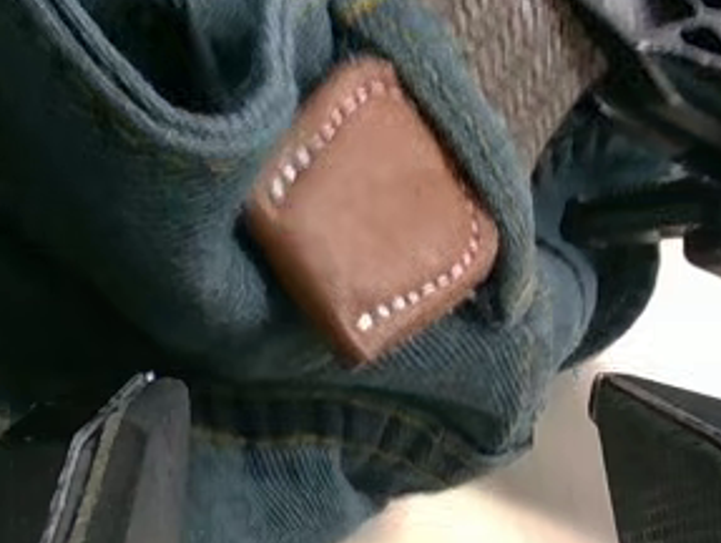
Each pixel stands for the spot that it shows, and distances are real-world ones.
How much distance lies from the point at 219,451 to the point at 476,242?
0.044m

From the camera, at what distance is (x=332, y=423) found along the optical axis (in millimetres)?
145

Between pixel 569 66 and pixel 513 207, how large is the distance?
4.4 centimetres

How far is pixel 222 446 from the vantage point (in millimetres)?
134

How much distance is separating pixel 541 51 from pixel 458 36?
0.019 metres

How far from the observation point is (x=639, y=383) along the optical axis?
9.5 cm

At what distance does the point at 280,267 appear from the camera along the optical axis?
0.104 meters

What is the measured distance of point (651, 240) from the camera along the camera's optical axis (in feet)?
0.766

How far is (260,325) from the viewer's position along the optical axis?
0.108m

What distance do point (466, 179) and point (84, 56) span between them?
6.2cm

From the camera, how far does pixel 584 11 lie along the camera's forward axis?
0.551ft

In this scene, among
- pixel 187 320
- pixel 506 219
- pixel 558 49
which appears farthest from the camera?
pixel 558 49

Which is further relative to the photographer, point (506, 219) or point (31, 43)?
point (506, 219)

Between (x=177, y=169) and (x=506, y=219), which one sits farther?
(x=506, y=219)

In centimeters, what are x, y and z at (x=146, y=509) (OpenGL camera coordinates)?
(-1.6, -1.8, -7.2)

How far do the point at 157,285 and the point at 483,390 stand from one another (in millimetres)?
65

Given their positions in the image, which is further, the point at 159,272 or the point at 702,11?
the point at 702,11

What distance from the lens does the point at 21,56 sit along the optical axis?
3.11 inches

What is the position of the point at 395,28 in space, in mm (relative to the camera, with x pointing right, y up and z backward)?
(4, 29, -122)

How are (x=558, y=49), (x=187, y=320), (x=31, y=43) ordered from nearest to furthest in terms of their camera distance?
(x=31, y=43) → (x=187, y=320) → (x=558, y=49)

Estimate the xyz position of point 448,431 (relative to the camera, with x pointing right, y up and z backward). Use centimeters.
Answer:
(1.4, -2.5, -15.6)

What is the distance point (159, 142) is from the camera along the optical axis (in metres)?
0.082

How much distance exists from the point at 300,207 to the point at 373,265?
0.045 ft
